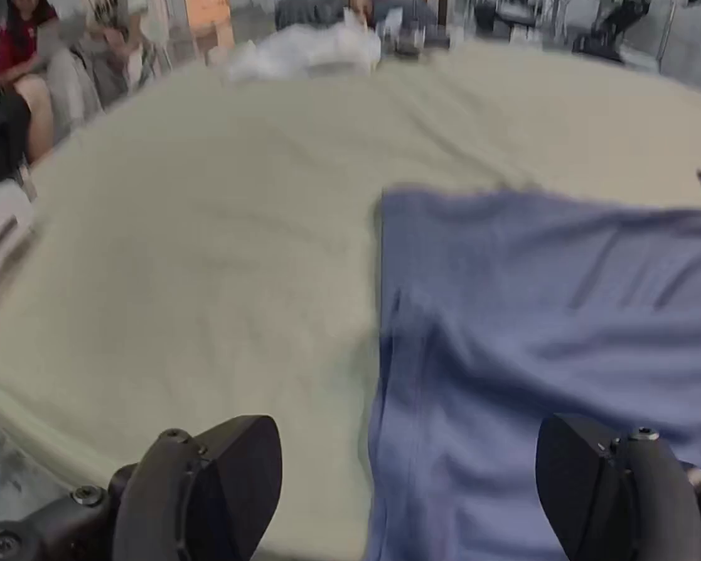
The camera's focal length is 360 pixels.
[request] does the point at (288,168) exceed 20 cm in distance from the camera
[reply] yes
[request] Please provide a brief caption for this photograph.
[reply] Robot gripper above fabric on a covered surface
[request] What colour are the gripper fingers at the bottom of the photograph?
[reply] The gripper fingers are black or very dark grey.
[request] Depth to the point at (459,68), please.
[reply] about 62 cm
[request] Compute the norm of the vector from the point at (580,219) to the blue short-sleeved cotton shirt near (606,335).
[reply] about 13 cm
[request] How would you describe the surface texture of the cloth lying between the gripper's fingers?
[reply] The cloth is wrinkled, with several soft folds running across it.
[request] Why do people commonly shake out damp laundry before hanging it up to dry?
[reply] Shaking out damp laundry helps to loosen creases, so that it dries with fewer wrinkles.
